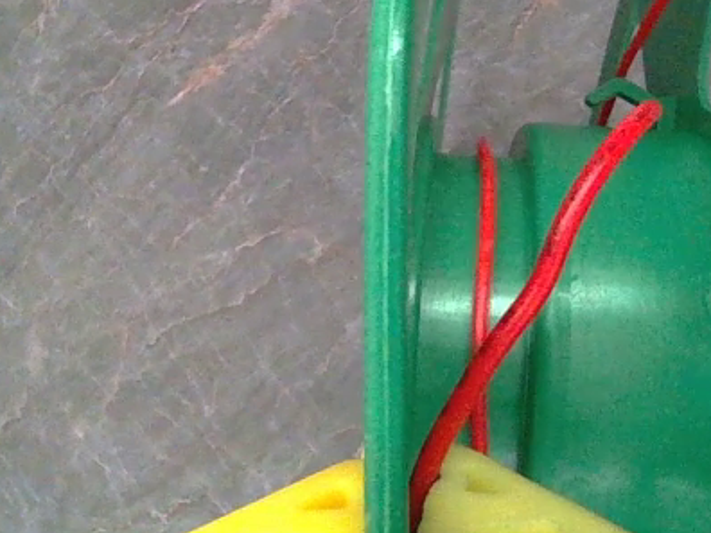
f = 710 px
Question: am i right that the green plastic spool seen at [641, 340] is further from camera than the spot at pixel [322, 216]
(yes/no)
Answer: no

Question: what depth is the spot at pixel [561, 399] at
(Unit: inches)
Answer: 4.8 inches

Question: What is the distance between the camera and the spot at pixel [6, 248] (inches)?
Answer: 14.5 inches

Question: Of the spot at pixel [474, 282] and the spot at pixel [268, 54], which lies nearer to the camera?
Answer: the spot at pixel [474, 282]

